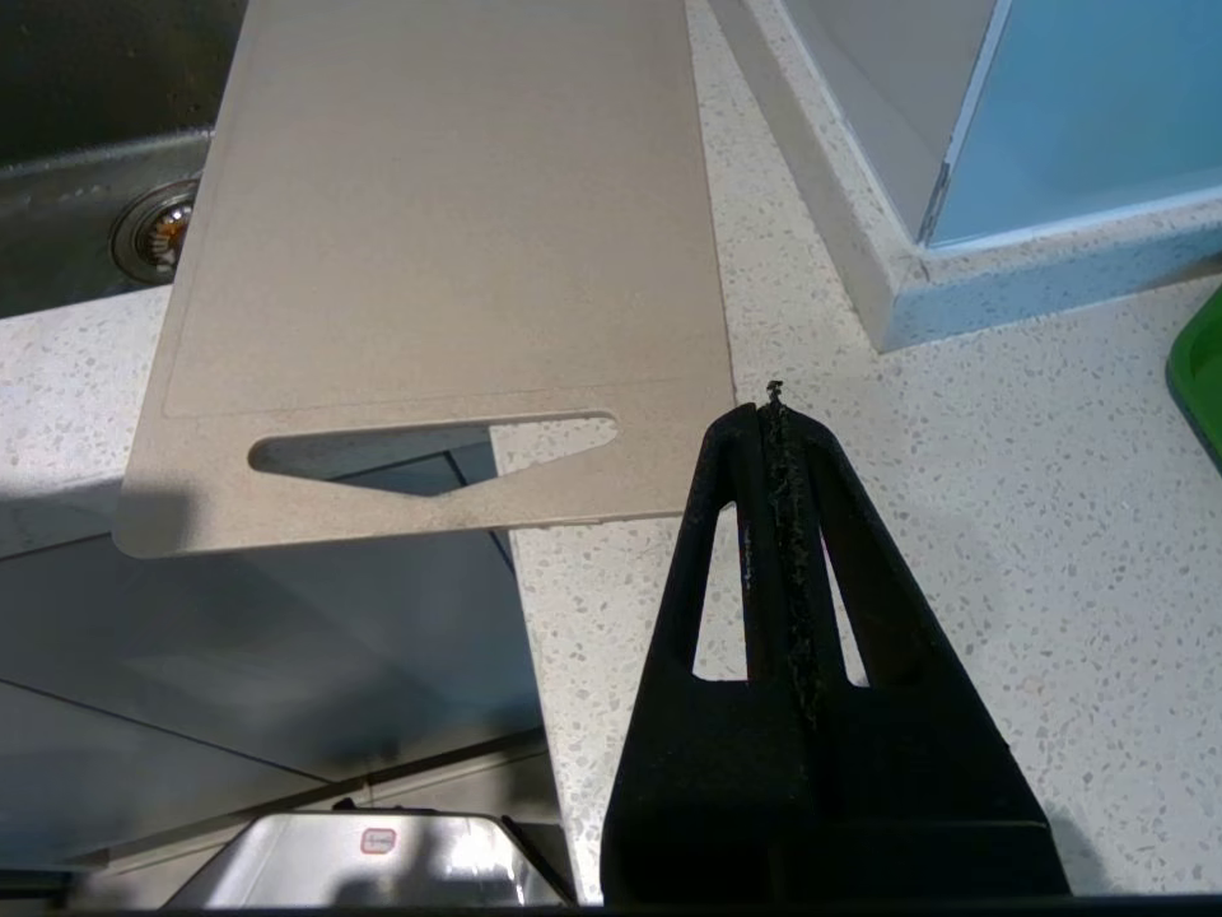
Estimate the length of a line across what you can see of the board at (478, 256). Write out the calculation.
True size: about 24.5 cm
Opposite edges: (176, 281), (714, 238)
Size in pixels = sqrt((714 - 176)^2 + (281 - 238)^2) = 540 px
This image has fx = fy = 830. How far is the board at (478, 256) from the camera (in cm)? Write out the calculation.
Distance from the camera = focal length * true size / size in pixels = 830 * 24.5 / 540 = 37.7 cm
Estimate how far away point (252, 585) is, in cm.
44.4
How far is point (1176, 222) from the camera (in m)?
0.330
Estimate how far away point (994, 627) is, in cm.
30.0
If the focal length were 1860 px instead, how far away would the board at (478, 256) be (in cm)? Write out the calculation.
Distance from the camera = focal length * true size / size in pixels = 1860 * 24.5 / 540 = 84.4 cm
